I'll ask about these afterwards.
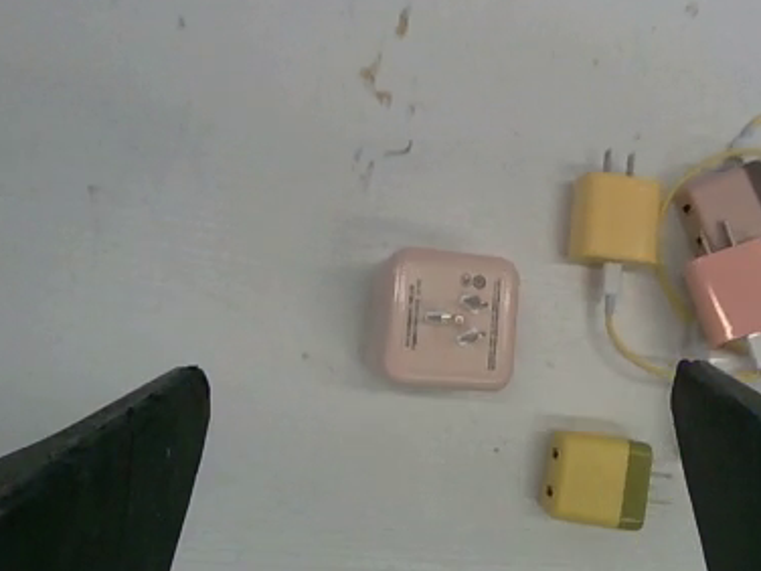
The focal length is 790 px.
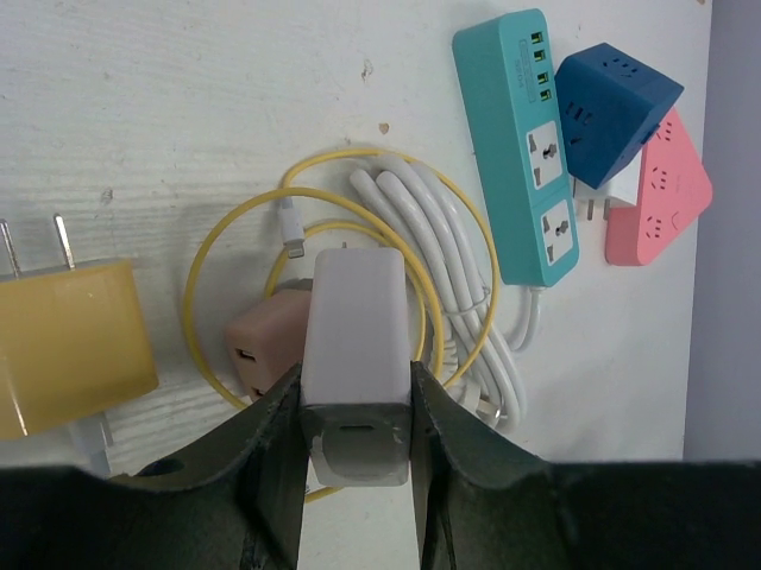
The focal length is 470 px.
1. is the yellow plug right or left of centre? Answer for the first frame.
right
